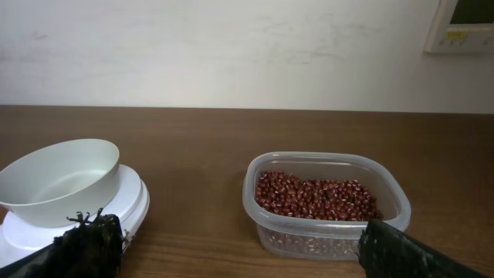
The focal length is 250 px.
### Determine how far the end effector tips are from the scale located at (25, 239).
28.4 centimetres

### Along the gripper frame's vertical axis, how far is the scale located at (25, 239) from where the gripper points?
12.8 centimetres down

